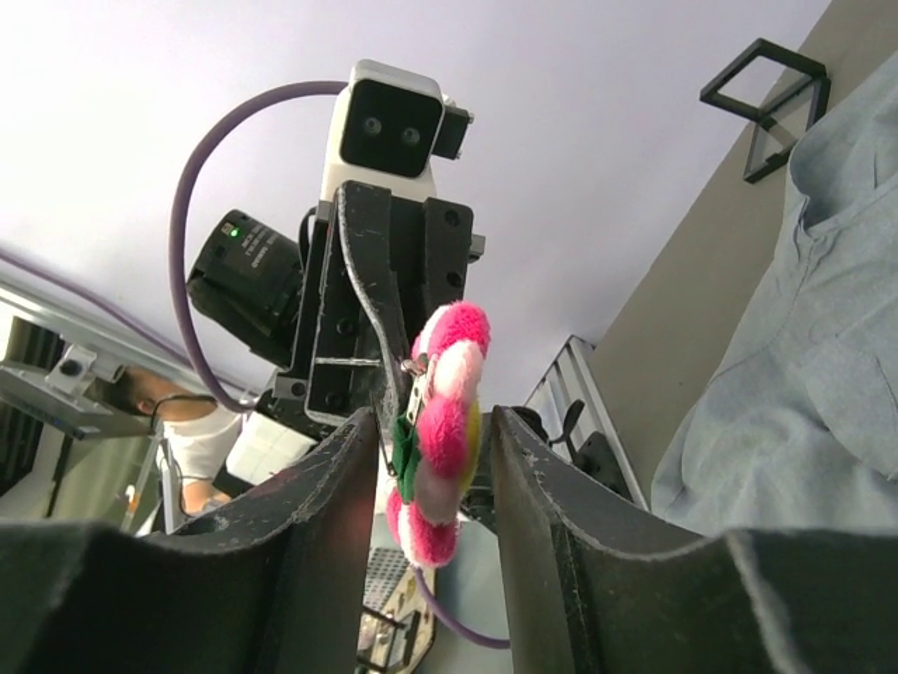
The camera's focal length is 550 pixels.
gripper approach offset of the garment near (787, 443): 7.2 centimetres.
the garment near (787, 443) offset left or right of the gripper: 19.4 centimetres right.
